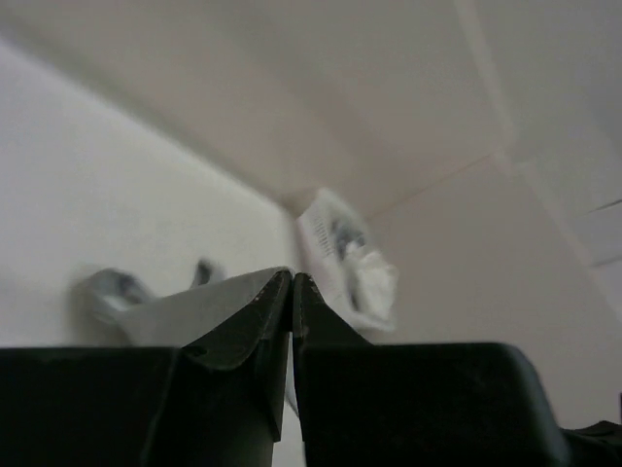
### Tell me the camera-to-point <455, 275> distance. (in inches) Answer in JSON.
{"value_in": 36.0}

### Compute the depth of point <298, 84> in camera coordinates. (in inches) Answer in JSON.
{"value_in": 27.4}

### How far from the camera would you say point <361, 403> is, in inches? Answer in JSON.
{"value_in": 1.2}

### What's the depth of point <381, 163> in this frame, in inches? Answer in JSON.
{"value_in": 36.5}

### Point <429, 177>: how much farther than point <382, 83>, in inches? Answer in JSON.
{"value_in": 11.1}

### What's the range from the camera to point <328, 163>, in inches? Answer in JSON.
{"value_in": 35.3}

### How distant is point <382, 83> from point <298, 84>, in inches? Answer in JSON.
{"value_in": 6.4}

